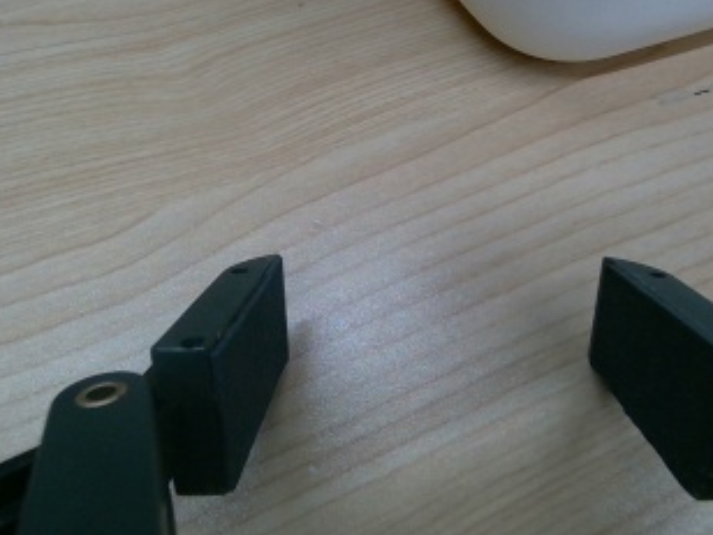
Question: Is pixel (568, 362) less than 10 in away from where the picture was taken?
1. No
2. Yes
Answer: 2

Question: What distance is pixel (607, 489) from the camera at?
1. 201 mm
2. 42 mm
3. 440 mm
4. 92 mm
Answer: 4

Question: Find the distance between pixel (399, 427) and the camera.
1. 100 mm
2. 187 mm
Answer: 1

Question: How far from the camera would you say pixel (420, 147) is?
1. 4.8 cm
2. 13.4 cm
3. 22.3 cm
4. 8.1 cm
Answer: 2

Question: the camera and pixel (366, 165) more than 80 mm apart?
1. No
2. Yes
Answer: 2

